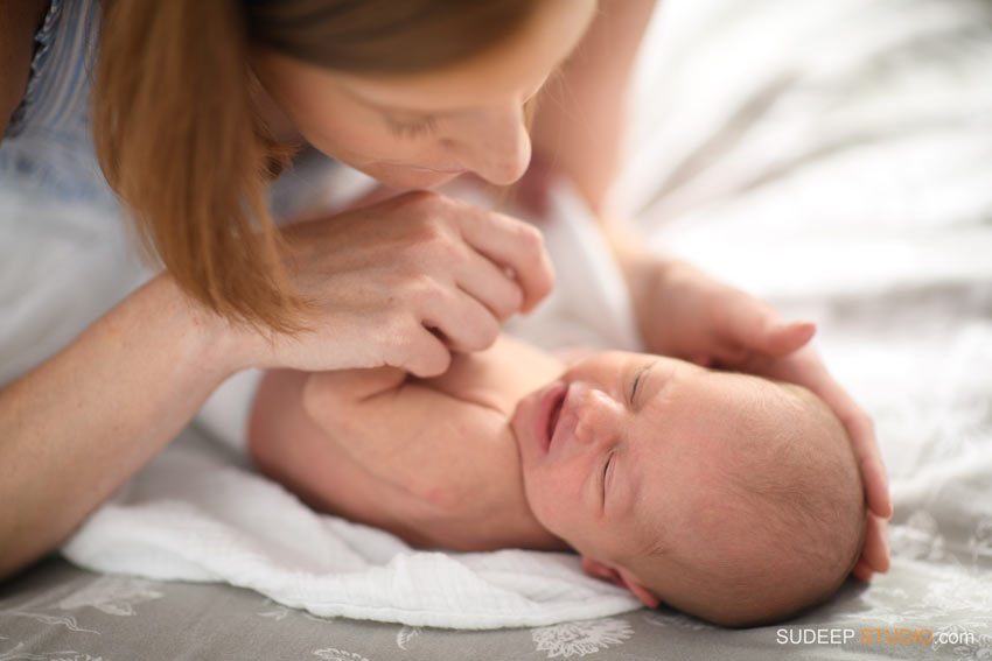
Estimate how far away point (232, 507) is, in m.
0.62
